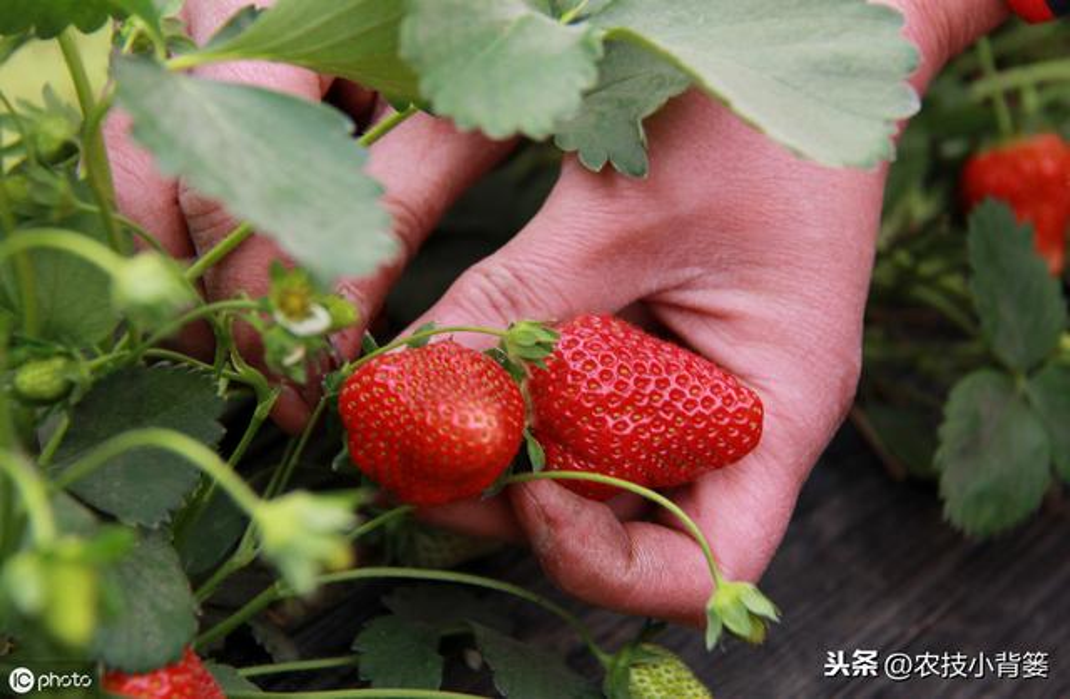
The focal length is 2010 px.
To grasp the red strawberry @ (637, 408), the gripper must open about 3.5 cm.
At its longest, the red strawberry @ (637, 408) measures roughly 5.1 cm.
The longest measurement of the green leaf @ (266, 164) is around 5.5 cm.
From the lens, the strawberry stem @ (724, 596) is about 40.6 cm away.
